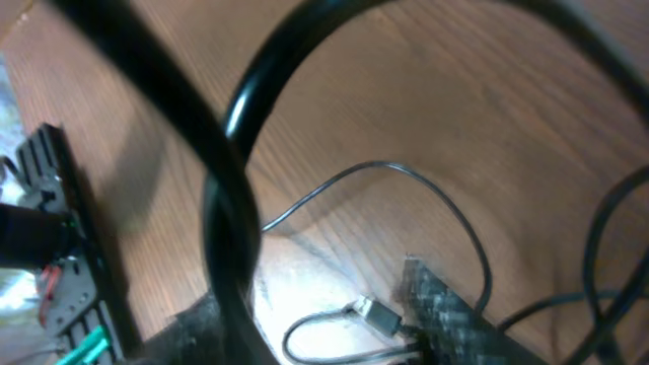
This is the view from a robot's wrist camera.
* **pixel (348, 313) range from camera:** 258 millimetres.
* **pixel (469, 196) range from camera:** 251 millimetres.
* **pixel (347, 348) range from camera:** 250 millimetres.
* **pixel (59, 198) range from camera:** 390 millimetres.
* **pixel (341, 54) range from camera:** 337 millimetres.
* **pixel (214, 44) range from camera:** 414 millimetres.
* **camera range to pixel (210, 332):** 67 millimetres.
